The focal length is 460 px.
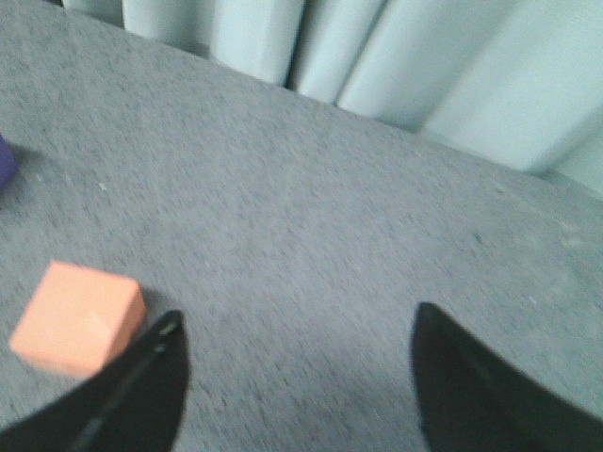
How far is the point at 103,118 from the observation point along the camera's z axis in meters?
0.449

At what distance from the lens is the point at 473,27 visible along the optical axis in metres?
0.426

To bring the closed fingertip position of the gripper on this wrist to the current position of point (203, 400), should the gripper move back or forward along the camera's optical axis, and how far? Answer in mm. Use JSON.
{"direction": "forward", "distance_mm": 226}

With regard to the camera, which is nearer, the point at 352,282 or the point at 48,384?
the point at 48,384

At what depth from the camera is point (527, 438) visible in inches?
2.43

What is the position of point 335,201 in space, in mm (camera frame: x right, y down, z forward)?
(37, -13, 462)

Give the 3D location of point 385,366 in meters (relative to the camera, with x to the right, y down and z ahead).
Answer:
(0.073, 0.126, 0.387)

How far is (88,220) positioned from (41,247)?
0.040 m

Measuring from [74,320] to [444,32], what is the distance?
384 mm

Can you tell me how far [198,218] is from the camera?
41.8 cm

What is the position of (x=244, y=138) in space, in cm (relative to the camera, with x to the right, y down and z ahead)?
(-5.5, -7.8, 47.6)

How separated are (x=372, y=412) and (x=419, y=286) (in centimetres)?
12.4

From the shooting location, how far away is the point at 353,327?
39.8cm

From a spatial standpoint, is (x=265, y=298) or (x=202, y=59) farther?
(x=202, y=59)

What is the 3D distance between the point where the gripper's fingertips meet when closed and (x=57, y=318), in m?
0.232

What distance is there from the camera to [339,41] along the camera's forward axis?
458 millimetres

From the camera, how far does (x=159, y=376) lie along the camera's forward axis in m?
0.090

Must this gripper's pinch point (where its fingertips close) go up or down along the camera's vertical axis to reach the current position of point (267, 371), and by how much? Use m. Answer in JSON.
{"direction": "down", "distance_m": 0.090}

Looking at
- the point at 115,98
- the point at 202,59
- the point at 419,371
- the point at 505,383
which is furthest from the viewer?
the point at 202,59

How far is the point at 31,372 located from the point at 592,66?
51.8cm

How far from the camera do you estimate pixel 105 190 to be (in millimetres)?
411

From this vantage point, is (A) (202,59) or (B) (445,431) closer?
(B) (445,431)

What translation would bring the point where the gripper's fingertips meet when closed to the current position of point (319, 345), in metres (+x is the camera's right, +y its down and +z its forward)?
(0.015, 0.076, 0.268)

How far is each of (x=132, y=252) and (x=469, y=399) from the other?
35.0 centimetres

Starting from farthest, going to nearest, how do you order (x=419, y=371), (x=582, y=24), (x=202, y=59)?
1. (x=202, y=59)
2. (x=582, y=24)
3. (x=419, y=371)

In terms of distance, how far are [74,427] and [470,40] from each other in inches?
18.17

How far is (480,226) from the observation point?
0.488 m
